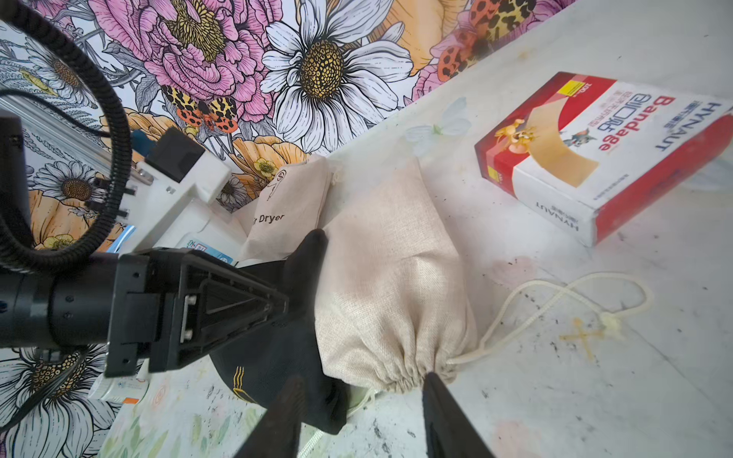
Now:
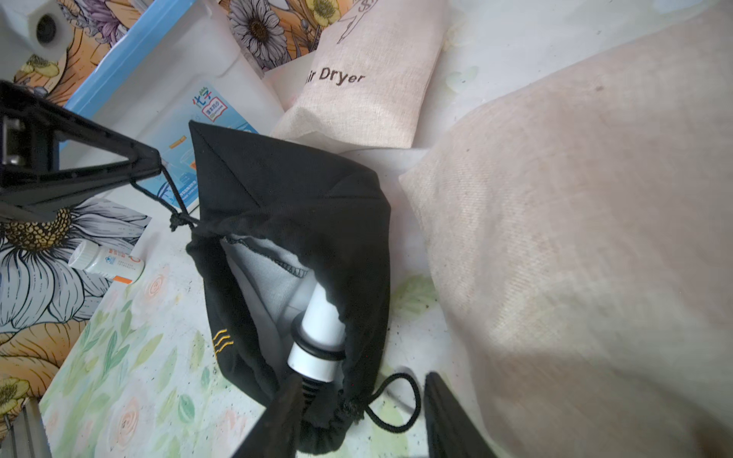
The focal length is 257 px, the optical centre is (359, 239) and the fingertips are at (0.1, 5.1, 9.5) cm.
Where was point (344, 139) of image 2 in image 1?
[277, 251]
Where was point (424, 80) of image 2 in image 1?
[316, 209]
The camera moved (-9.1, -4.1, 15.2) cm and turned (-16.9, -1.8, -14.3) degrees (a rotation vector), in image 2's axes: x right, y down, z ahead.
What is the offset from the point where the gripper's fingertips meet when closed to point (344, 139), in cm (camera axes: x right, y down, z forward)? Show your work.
In image 1: (277, 251)
Lens distortion: small
Without the rotation = (277, 251) rotated by (16.9, 1.8, 14.3) degrees = (292, 154)
Disparity in x = 292 − 344 = -52 px
Pixels from centre = 292 − 359 = -67 px
Depth = (focal length × move right − pixels from centre × move ahead) ÷ disparity = (257 × (-9.1) − (-67) × 15.2) ÷ (-52) = (-2338.7 − (-1018.4)) ÷ (-52) = -1320.3 ÷ (-52) = 25.4 cm
Right of the camera ≈ -1.5 cm
Down from the camera ≈ -9.2 cm
Offset = (right, down, depth) − fingertips = (-1.5, -9.2, 25.4) − (0.1, 5.1, 9.5) = (-1.6, -14.3, 15.9) cm
Would the fingertips close on that exact spot? no
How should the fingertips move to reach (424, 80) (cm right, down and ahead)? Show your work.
In image 1: (316, 209)
Lens distortion: small
Without the rotation = (316, 209) rotated by (16.9, 1.8, 14.3) degrees = (340, 118)
Disparity in x = 340 − 424 = -84 px
Pixels from centre = 340 − 359 = -19 px
Depth = (focal length × move right − pixels from centre × move ahead) ÷ disparity = (257 × (-9.1) − (-19) × 15.2) ÷ (-84) = (-2338.7 − (-288.8)) ÷ (-84) = -2049.9 ÷ (-84) = 24.4 cm
Right of the camera ≈ 6.2 cm
Down from the camera ≈ -14.1 cm
Offset = (right, down, depth) − fingertips = (6.2, -14.1, 24.4) − (0.1, 5.1, 9.5) = (6.1, -19.2, 14.9) cm
Would the fingertips close on that exact spot? no
